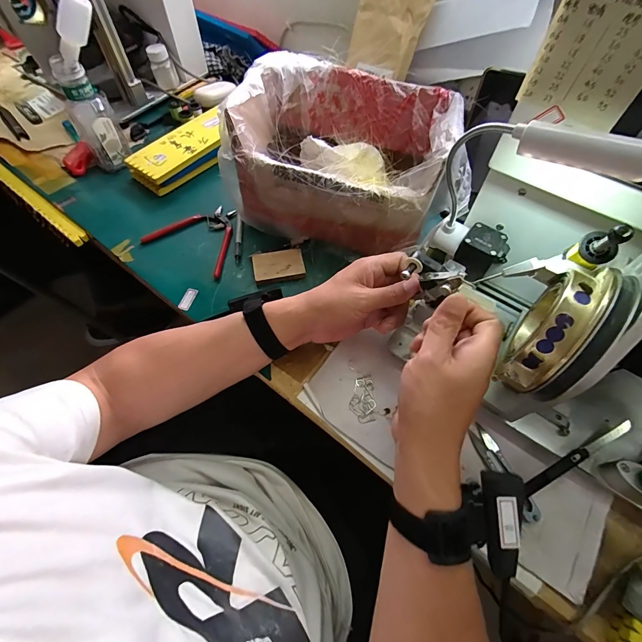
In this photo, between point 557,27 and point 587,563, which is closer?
point 557,27

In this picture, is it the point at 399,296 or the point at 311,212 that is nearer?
the point at 399,296

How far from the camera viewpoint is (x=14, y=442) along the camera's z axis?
0.264m

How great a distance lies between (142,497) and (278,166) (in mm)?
396

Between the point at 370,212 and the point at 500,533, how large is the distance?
1.156ft

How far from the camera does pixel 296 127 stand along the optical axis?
0.516 metres

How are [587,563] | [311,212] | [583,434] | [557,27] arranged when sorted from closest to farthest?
1. [557,27]
2. [587,563]
3. [583,434]
4. [311,212]

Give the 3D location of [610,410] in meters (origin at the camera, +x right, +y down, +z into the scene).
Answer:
(0.322, 0.099, 0.380)

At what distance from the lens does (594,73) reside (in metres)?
0.243

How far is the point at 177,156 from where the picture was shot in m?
0.566

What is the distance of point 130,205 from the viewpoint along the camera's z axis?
55.8 cm

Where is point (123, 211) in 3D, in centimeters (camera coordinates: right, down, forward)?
(-31.3, -17.4, 54.7)

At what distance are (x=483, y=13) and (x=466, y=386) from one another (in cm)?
59.1

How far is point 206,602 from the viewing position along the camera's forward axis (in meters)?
0.278

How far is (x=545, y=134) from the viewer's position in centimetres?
23.6

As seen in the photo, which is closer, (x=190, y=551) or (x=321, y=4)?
(x=190, y=551)

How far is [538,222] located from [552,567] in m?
0.352

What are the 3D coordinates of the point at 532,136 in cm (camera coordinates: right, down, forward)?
(14.9, -13.0, 24.0)

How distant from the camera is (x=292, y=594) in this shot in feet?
1.099

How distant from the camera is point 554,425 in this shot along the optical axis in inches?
14.81

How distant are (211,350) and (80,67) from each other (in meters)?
0.468

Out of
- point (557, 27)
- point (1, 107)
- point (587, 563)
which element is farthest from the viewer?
point (1, 107)

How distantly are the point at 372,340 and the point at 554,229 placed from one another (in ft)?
0.791
